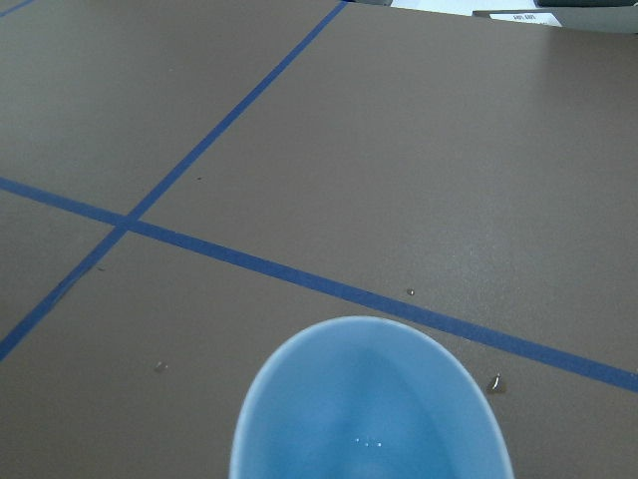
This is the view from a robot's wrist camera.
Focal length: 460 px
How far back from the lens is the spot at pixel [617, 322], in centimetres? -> 24.1
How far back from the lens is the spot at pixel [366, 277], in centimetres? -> 26.8
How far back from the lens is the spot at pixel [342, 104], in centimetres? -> 39.6
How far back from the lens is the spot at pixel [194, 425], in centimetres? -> 21.5
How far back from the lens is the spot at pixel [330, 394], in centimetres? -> 16.0
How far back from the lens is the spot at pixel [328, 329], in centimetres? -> 15.3
